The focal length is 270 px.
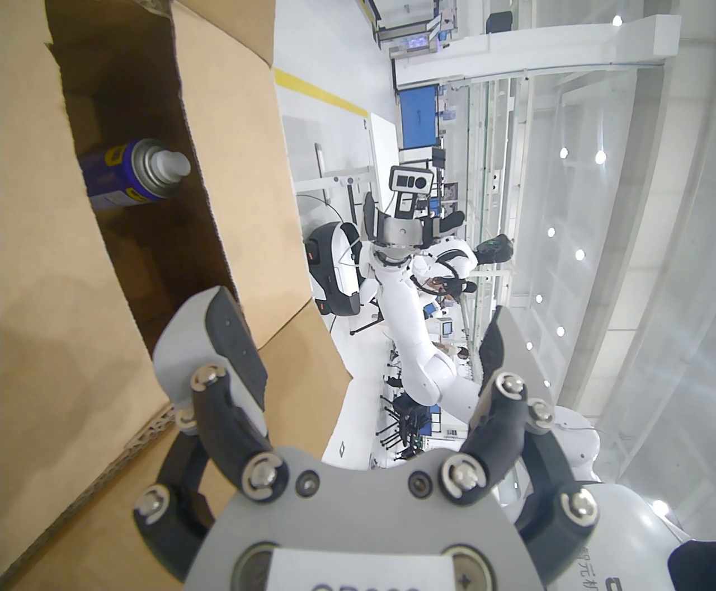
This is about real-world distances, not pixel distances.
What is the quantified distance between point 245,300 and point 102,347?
3.73 inches

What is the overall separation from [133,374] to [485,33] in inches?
288.65

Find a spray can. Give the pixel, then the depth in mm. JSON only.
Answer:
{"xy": [131, 173], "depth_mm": 184}

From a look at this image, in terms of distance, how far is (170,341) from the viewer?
3.12 inches

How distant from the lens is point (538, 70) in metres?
4.759

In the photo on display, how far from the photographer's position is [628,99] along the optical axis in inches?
162.00

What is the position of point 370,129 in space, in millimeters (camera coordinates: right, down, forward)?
(26, -828, 1315)

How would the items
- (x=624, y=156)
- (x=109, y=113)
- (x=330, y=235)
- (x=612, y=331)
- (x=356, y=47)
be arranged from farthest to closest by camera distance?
1. (x=612, y=331)
2. (x=624, y=156)
3. (x=356, y=47)
4. (x=330, y=235)
5. (x=109, y=113)

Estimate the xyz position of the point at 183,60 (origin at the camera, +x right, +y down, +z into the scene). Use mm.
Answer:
(-111, -143, 151)

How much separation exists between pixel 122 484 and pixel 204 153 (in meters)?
0.192

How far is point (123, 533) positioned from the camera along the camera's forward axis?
11.3cm

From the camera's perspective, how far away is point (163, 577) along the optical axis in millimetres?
121

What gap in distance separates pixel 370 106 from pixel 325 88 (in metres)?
1.971

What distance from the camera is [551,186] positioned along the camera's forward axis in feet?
19.478

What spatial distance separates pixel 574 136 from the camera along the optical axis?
535.5cm

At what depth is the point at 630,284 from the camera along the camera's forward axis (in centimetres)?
481.9

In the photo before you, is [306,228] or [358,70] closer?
[306,228]

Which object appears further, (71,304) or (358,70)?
(358,70)
